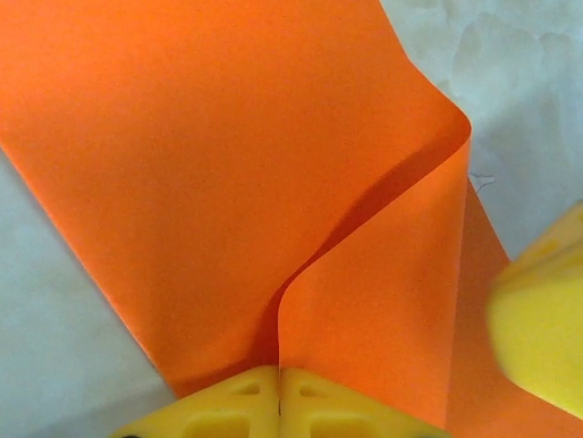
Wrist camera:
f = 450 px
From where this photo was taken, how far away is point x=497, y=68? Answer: 14.4 cm.
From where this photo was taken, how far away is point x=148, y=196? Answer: 8.6 cm.
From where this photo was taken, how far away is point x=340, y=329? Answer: 10.3 cm.
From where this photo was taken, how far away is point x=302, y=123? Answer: 10.5 cm.
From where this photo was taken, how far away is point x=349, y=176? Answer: 11.1 cm.
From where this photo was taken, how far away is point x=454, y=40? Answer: 13.6 cm.
